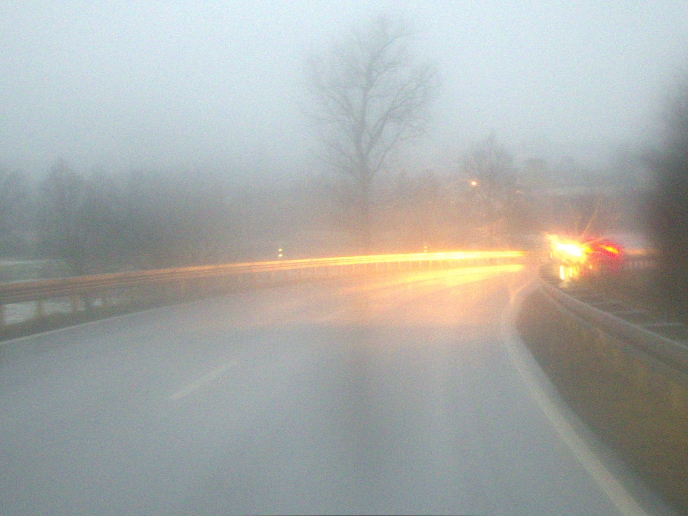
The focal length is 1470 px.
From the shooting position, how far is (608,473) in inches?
379

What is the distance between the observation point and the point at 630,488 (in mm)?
9140

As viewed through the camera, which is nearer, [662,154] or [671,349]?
[671,349]

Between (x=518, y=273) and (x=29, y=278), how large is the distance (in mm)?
6805

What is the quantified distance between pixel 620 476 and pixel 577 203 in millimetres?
11537

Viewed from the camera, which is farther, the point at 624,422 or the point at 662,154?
the point at 662,154

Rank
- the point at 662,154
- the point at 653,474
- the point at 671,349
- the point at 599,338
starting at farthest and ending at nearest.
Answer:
1. the point at 662,154
2. the point at 599,338
3. the point at 671,349
4. the point at 653,474

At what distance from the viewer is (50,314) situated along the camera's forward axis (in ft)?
81.6

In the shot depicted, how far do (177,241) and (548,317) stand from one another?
42995 millimetres

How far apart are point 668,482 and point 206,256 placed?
53022 millimetres

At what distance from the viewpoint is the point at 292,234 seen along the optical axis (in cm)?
4427

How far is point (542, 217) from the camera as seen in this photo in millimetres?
20478

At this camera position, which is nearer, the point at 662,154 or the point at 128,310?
the point at 128,310

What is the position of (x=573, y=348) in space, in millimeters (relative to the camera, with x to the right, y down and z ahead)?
(3296, 1287, 21121)

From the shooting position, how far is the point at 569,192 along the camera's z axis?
2027 cm

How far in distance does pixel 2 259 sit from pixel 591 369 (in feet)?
27.5

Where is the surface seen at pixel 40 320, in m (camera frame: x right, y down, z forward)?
(-5.09, 1.04, 24.75)

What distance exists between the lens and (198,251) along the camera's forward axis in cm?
6194

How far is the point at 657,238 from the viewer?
109 feet

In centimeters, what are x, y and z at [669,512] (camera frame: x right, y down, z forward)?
(178, 138, 804)

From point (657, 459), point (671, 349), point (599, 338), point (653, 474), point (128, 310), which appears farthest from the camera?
point (128, 310)

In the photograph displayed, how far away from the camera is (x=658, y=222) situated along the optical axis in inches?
1294

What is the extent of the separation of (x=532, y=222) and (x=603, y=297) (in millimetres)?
2321
